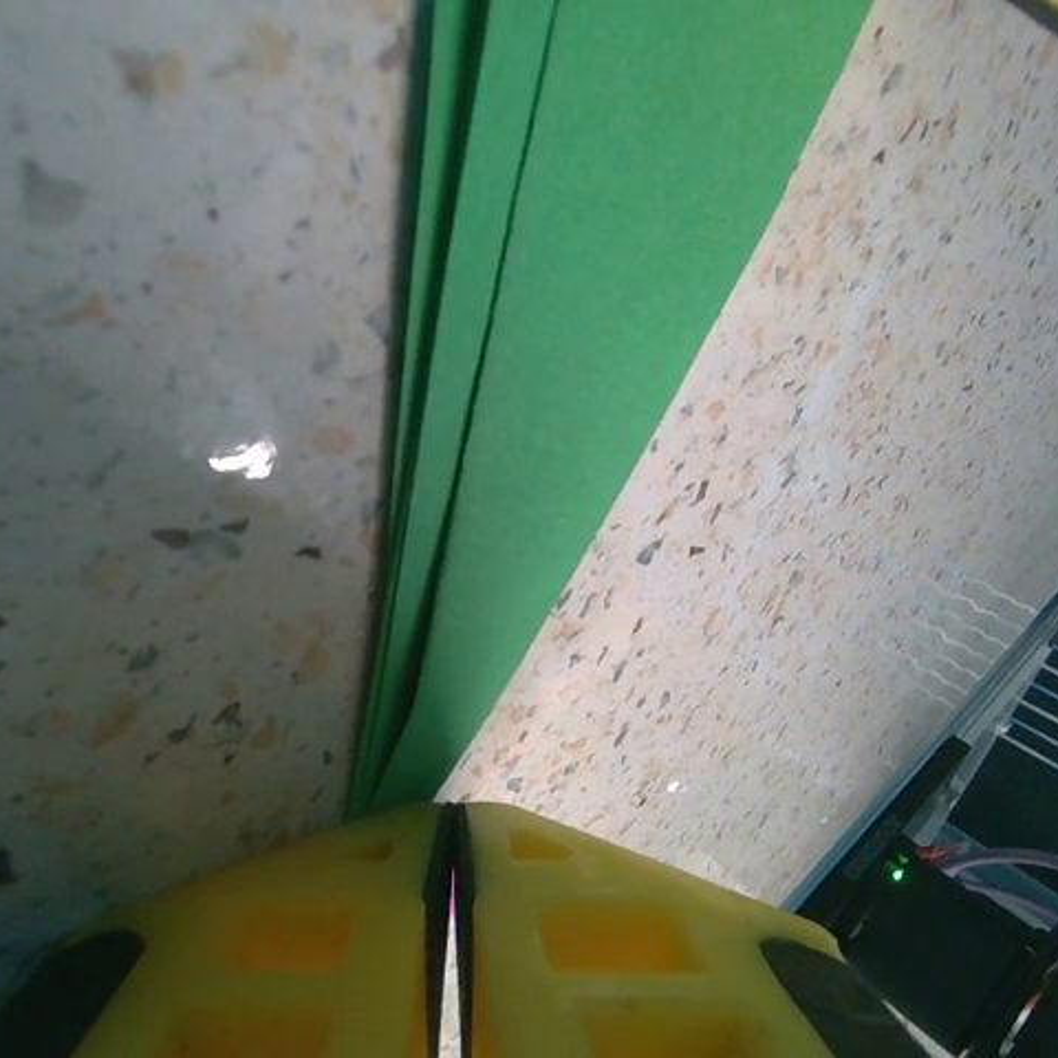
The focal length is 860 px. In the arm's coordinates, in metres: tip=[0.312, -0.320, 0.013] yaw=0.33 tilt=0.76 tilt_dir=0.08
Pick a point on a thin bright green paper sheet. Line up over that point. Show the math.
Thin bright green paper sheet: at (668, 111)
Spot straight below the gripper: (430, 826)
Gap right in the image: about 0.023 m
Gap up in the image: about 0.069 m
Image right, in the arm's axes = (cos(yaw), sin(yaw)) = (cos(0.33), sin(0.33)) = (0.946, 0.324)
Image up, in the arm's axes = (-sin(yaw), cos(yaw)) = (-0.324, 0.946)
Move = gap right * image right + gap up * image up = 0.023 * (0.946, 0.324) + 0.069 * (-0.324, 0.946) = (-0.001, 0.073) m
New position = tip + move = (0.312, -0.320) + (-0.001, 0.073) = (0.311, -0.247) m
Distance to move = sqrt((-0.001)^2 + 0.073^2) = 0.073 m
Lined up before moving (within 0.02 m)? 0.073 >= 0.02, so no
